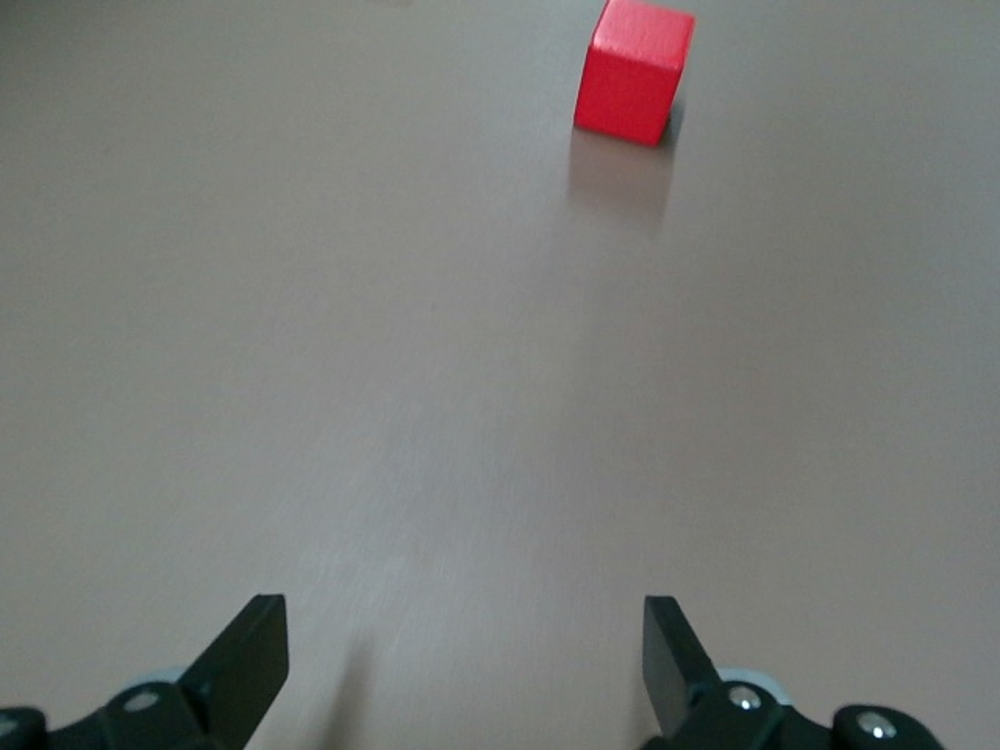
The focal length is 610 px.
Operator: quick check: the red block left or right of the tool tip
Answer in a sentence.
Robot: From the hand's current position, the red block is to the right.
Operator: how far till the fingertips are even with the red block
A rough figure will do. Answer in a sentence.
Robot: In the pointing direction, the distance still to close between the jaws and the red block is 15 centimeters.
Operator: in gripper frame, up/down to the red block? A rough figure will do. Answer in a sentence.
Robot: Measured in the wrist cam image, the red block's vertical distance from the end effector's aim line is 21 centimeters up.
